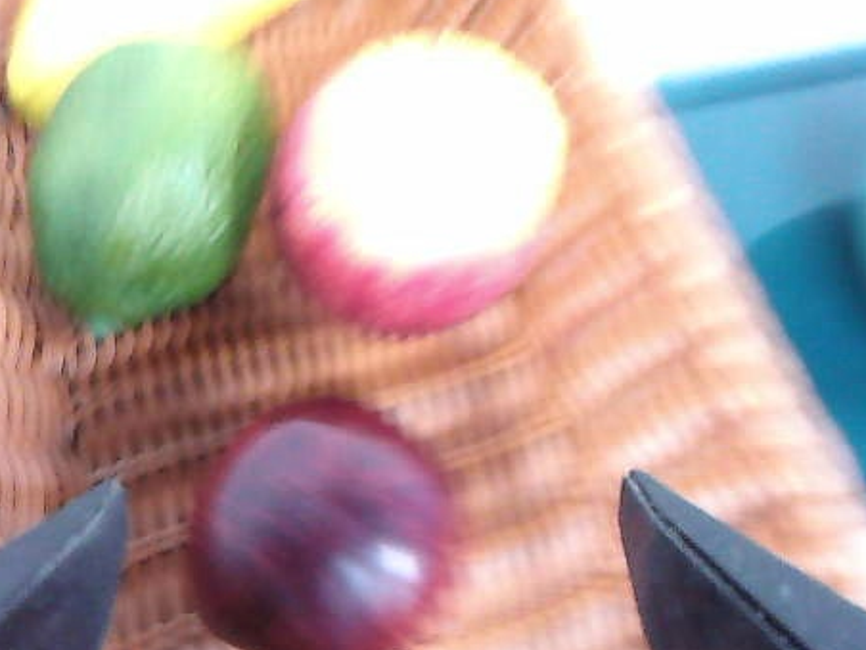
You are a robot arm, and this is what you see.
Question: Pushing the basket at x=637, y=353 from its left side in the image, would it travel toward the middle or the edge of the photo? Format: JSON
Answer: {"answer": "the edge"}

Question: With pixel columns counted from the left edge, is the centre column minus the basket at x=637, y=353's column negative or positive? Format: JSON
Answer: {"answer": "negative"}

